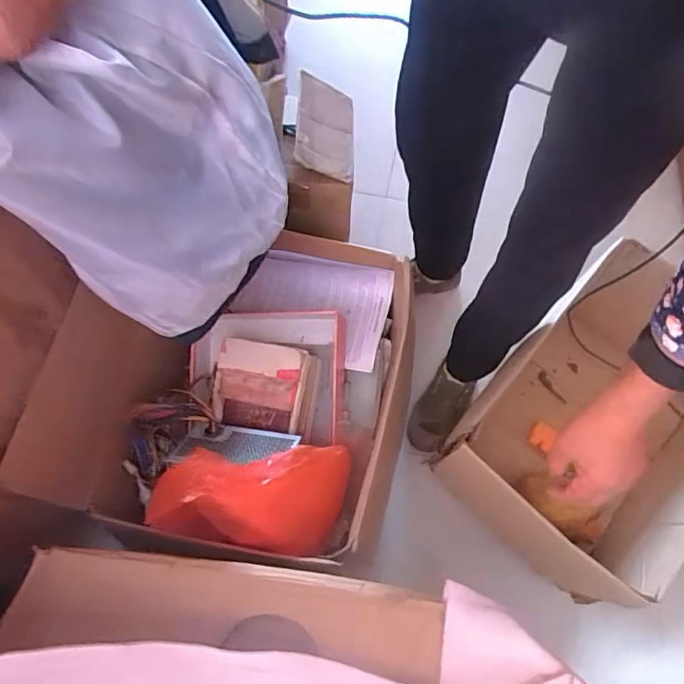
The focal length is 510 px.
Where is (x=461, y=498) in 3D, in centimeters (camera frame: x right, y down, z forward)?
(18.9, 24.5, 76.5)

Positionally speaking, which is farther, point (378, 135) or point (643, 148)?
point (378, 135)

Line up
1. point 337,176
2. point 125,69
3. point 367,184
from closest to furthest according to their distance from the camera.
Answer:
1. point 125,69
2. point 337,176
3. point 367,184

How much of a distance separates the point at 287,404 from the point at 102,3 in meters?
0.496

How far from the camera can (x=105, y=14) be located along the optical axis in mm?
460

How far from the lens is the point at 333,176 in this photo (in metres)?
0.856

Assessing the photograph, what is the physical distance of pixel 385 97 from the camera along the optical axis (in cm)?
124.8

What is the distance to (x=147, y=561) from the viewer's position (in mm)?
517

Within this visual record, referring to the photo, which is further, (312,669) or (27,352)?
(27,352)

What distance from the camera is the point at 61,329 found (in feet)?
1.911

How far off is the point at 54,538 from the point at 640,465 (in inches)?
25.09

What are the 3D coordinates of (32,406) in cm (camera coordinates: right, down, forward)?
(-31.2, 6.7, 55.0)

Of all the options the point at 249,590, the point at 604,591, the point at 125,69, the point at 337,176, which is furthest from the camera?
the point at 337,176

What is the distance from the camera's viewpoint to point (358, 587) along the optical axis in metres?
0.500

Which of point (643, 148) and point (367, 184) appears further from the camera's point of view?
point (367, 184)

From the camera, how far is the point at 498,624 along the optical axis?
1.546ft

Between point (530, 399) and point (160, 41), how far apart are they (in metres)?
0.864

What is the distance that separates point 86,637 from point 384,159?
3.739 ft

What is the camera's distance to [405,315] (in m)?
0.782

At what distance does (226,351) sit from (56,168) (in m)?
0.394

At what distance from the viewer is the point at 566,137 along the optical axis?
1.840ft

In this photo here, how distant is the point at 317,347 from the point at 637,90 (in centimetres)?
54.5

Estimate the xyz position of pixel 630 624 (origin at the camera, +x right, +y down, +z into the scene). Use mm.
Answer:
(500, 489, 812)
